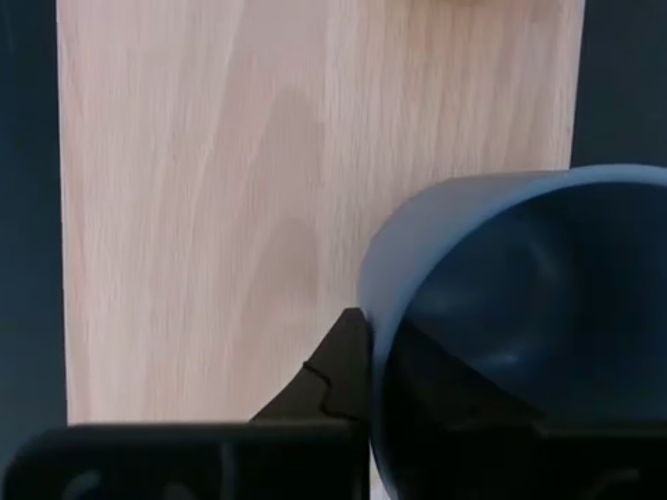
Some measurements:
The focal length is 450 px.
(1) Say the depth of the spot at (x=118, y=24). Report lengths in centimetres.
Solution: approximately 17.3cm
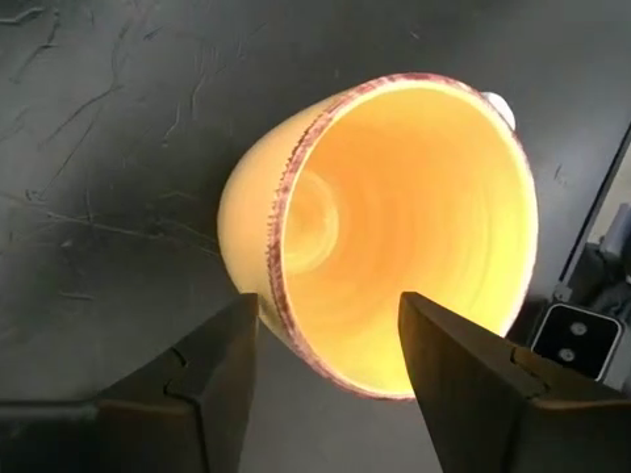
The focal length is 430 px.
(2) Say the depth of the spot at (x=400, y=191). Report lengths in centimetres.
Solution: approximately 15.8cm
